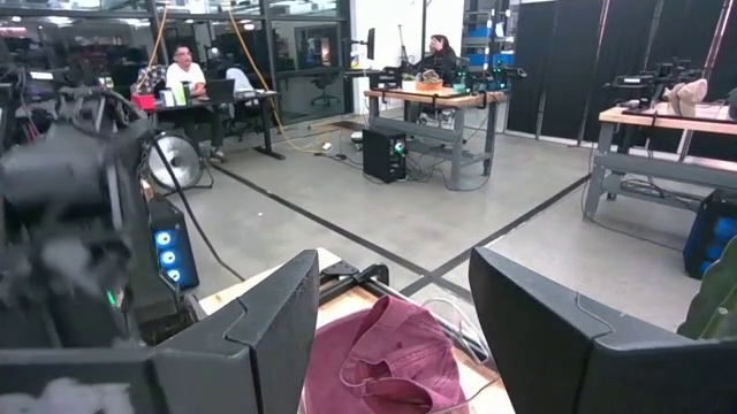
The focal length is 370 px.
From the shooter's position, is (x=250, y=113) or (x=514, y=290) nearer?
(x=514, y=290)

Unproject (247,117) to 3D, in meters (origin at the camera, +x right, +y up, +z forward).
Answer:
(-1.573, 1.147, 4.883)

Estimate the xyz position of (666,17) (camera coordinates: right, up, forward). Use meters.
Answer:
(2.923, 1.834, 3.611)

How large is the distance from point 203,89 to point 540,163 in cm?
383.2

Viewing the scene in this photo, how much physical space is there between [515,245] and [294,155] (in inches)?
122.27

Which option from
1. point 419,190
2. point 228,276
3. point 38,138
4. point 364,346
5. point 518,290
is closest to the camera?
point 518,290

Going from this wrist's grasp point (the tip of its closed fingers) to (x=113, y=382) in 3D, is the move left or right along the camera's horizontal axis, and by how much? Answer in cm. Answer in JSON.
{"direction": "left", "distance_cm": 3.4}

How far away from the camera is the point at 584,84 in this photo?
432.5 cm

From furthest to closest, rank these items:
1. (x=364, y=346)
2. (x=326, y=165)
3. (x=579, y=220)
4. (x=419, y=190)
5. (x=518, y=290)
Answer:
(x=326, y=165)
(x=419, y=190)
(x=579, y=220)
(x=364, y=346)
(x=518, y=290)

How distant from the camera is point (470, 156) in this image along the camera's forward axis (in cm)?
369.1

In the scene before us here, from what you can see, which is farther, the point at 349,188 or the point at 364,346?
the point at 349,188

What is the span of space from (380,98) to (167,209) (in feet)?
8.56

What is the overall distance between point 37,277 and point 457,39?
513.6 cm

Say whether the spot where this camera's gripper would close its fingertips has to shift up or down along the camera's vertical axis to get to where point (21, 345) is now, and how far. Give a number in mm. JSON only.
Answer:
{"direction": "down", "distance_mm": 67}

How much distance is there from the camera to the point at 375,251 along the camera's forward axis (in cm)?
260.5

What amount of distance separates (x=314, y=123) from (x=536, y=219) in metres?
3.76

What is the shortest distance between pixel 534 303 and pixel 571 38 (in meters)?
5.19

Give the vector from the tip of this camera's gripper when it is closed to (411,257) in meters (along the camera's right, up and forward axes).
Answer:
(0.290, -0.330, 2.418)

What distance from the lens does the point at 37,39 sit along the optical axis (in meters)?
3.91

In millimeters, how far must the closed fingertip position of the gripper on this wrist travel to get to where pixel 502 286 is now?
31

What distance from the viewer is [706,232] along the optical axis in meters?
2.07

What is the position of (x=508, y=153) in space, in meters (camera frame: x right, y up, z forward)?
(1.740, 0.640, 4.591)

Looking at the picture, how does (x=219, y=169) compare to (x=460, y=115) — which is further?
(x=219, y=169)

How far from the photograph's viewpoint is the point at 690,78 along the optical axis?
2.49 m

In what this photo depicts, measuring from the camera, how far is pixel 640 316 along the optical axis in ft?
6.21

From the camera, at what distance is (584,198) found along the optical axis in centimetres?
327.6

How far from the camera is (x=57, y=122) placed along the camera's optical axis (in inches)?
13.04
